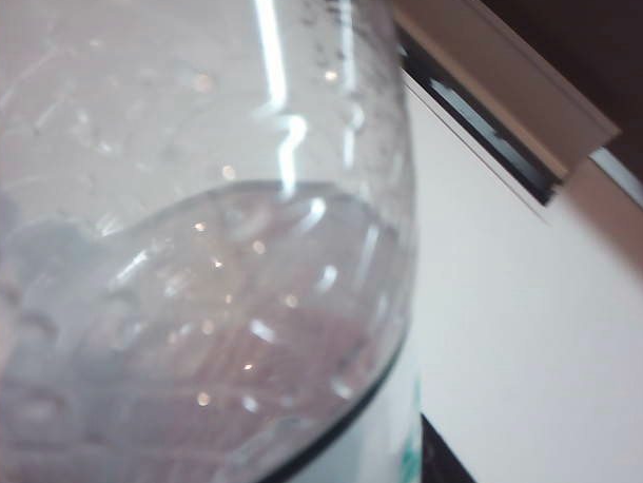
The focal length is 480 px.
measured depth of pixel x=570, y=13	435 mm
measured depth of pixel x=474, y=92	476 mm
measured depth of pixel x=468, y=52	476 mm
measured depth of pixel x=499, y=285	337 mm
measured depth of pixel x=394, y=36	472 mm
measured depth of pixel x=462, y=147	412 mm
